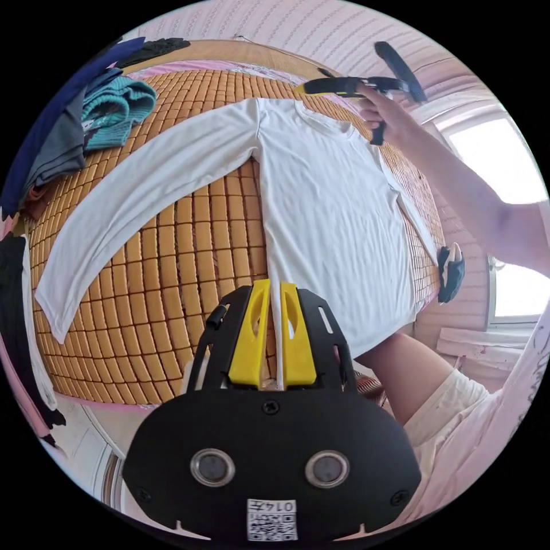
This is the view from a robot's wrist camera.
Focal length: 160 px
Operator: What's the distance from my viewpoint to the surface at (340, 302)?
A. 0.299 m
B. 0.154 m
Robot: A.
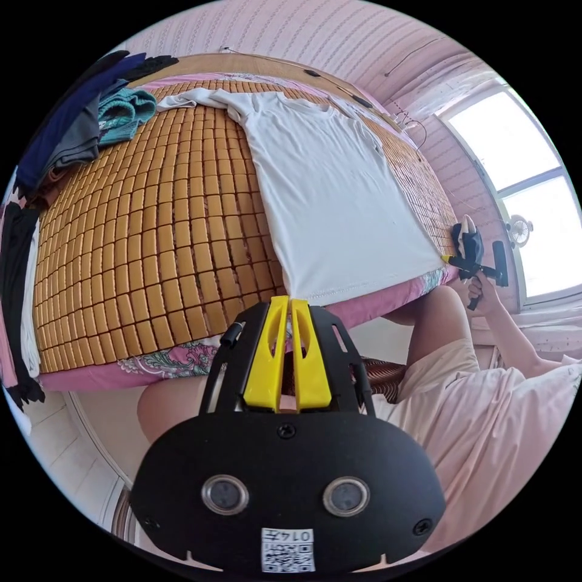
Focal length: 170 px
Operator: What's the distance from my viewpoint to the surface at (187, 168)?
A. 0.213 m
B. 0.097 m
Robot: A.
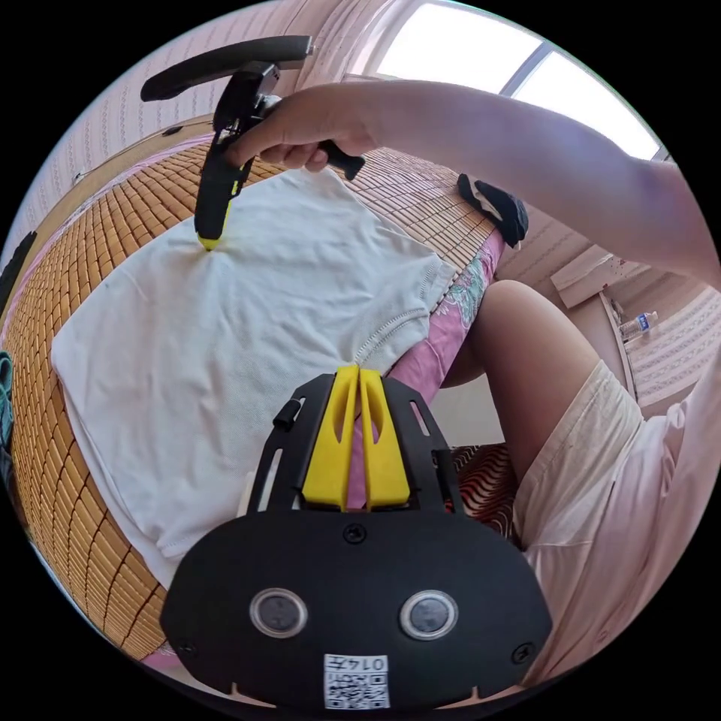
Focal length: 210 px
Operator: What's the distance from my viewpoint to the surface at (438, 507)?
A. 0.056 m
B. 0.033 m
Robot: A.
